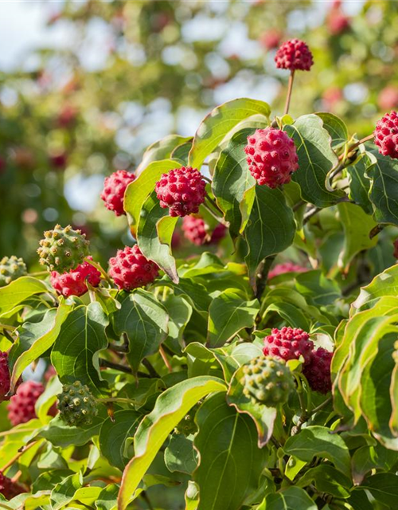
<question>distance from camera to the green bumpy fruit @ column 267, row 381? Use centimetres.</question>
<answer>40.9 centimetres</answer>
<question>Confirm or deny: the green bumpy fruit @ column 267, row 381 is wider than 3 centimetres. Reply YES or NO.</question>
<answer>NO</answer>
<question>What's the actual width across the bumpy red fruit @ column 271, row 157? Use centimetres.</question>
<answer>1.9 centimetres</answer>
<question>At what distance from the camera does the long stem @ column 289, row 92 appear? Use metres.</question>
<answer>0.539 metres</answer>
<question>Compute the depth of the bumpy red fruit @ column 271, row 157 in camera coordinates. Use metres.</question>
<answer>0.458 metres</answer>
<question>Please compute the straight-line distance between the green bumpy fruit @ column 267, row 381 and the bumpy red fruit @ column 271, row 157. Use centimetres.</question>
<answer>9.4 centimetres</answer>
